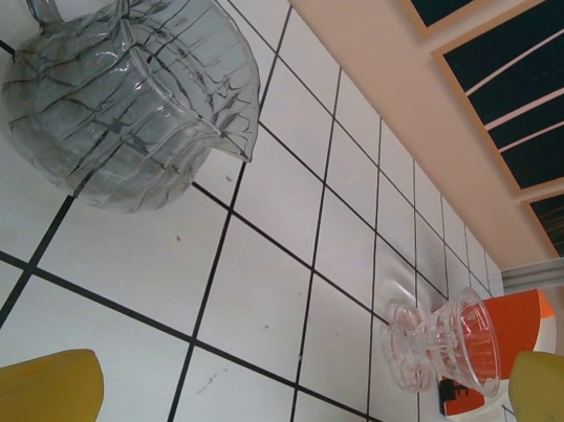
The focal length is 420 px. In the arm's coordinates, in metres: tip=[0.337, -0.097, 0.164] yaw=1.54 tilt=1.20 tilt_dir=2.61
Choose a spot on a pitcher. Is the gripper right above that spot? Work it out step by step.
Pitcher: at (124, 92)
Going straight down, the gripper lands at: (28, 403)
Gap right in the image: about -0.026 m (measured in the arm's xy plane; from this camera angle, the point appears right of the landing spot)
Gap up in the image: about 0.115 m
Image right, in the arm's axes = (cos(yaw), sin(yaw)) = (cos(1.54), sin(1.54)) = (0.031, 1.000)
Image up, in the arm's axes = (-sin(yaw), cos(yaw)) = (-1.000, 0.031)
Move = gap right * image right + gap up * image up = -0.026 * (0.031, 1.000) + 0.115 * (-1.000, 0.031) = (-0.116, -0.022) m
Goal = tip + move = (0.337, -0.097) + (-0.116, -0.022) = (0.221, -0.119) m
Distance to move = sqrt((-0.116)^2 + (-0.022)^2) = 0.118 m
Lined up (within 0.02 m)? 0.118 >= 0.02, so no
